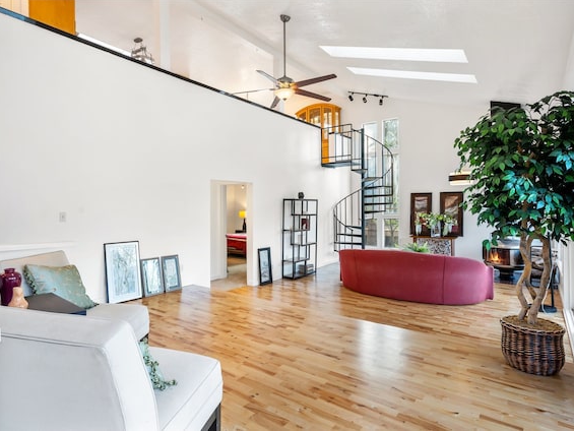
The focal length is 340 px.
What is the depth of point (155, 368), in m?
1.516
